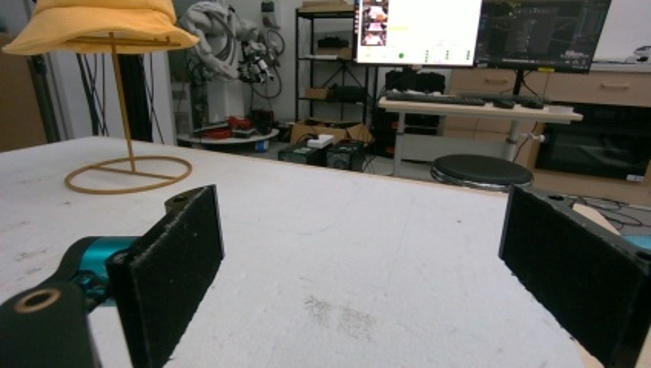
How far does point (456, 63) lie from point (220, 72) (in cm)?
191.2

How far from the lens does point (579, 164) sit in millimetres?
2172

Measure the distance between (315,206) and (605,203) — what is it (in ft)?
8.41

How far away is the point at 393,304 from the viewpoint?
0.24 metres

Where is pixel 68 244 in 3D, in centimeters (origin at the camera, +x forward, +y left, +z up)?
(29.7, 23.0, -5.5)

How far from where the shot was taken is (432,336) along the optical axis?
209 mm

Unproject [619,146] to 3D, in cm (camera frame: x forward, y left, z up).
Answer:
(206.9, -183.9, 23.2)

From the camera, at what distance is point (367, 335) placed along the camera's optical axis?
0.686 feet

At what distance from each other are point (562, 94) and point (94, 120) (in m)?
2.54

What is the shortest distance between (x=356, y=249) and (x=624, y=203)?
104.19 inches

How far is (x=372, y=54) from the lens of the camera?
68.06 inches

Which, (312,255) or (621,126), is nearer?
(312,255)

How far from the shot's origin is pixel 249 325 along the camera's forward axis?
21.3 cm

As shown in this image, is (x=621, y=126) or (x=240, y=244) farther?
(x=621, y=126)

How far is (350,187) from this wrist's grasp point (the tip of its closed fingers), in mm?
345

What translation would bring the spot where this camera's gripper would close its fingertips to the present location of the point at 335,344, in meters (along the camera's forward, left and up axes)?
(0.089, 0.003, -0.091)

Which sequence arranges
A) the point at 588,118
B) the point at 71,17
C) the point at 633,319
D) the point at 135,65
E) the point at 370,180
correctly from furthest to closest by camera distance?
the point at 588,118
the point at 135,65
the point at 370,180
the point at 71,17
the point at 633,319

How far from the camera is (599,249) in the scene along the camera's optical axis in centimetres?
6.7

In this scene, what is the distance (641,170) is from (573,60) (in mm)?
1146

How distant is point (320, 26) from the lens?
3236 mm

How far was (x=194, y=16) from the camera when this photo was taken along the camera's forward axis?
264.1cm

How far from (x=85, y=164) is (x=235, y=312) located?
0.44 m

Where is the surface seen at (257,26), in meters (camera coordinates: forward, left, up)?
(3.287, 0.674, 1.551)

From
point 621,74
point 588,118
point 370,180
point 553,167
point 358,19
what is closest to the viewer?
point 370,180

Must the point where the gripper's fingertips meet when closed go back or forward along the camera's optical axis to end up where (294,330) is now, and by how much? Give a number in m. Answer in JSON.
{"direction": "forward", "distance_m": 0.098}

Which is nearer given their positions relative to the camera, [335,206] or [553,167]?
[335,206]

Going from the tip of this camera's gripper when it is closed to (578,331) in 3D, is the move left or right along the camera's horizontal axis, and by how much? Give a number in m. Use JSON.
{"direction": "right", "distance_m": 0.046}
